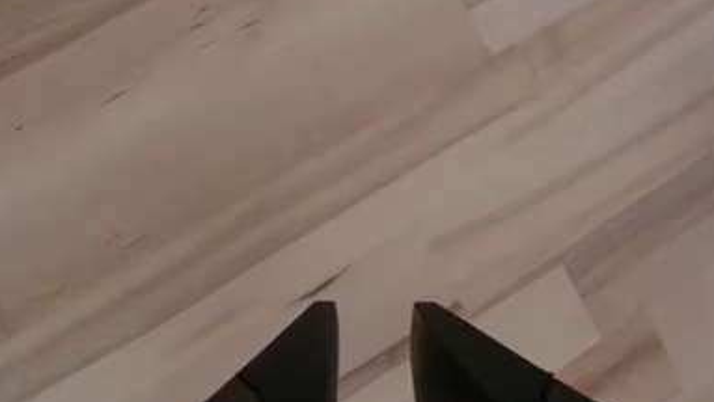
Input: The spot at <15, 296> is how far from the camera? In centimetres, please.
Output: 22.5 cm.
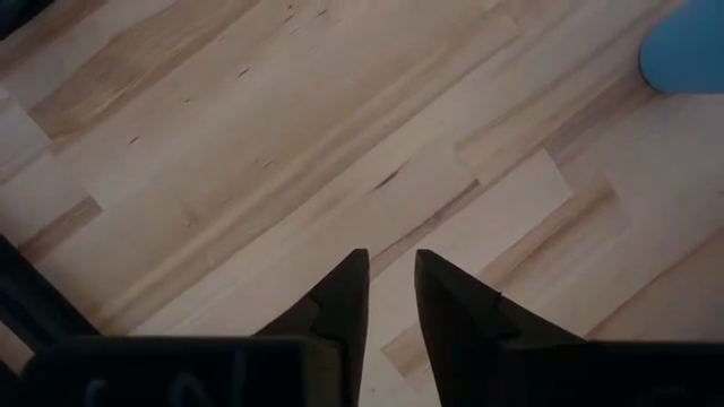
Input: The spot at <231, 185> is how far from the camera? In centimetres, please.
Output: 23.3 cm.
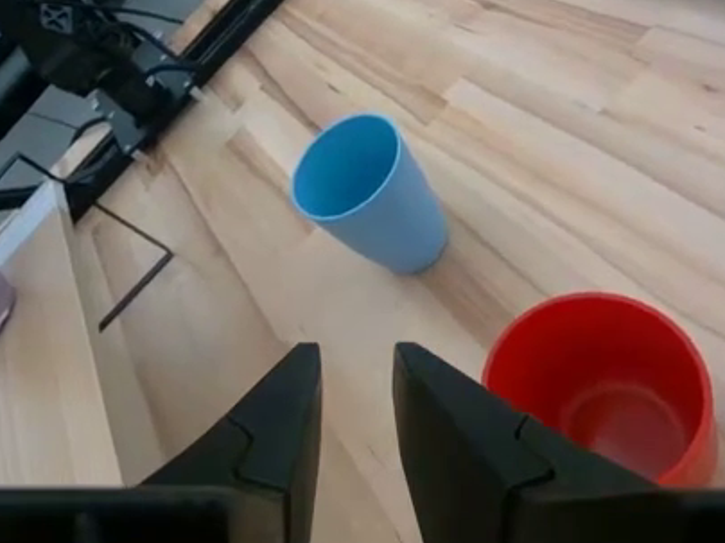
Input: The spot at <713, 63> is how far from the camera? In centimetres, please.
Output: 38.2 cm.
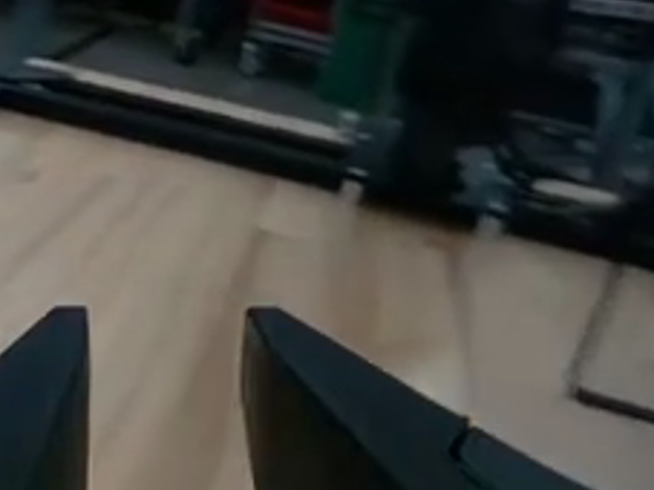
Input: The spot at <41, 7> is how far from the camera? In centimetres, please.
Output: 243.2 cm.
